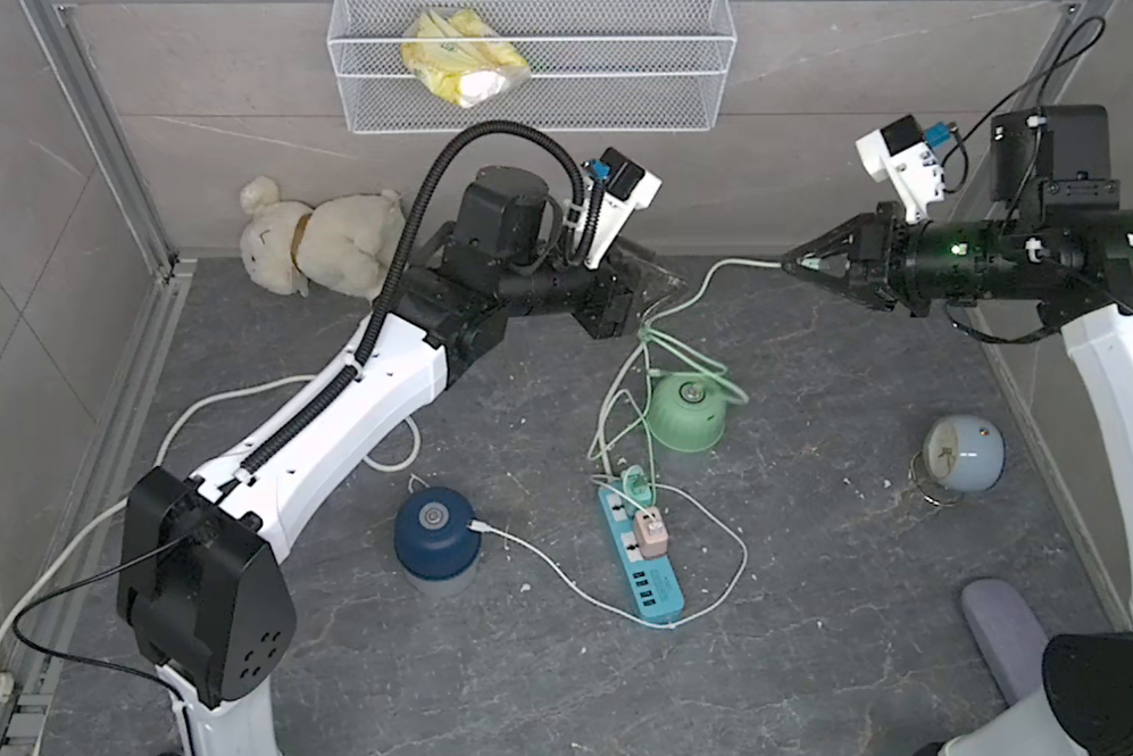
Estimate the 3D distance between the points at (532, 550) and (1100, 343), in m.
0.534
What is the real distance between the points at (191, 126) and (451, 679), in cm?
76.5
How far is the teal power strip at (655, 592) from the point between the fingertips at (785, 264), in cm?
38.9
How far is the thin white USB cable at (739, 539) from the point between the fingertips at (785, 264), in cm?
38.5
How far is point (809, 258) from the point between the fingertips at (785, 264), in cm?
2.2
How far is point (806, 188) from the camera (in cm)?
118.3
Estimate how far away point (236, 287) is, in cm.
118.8
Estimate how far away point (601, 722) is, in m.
0.823
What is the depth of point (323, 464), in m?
0.511
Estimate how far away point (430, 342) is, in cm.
57.1
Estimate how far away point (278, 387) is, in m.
1.084
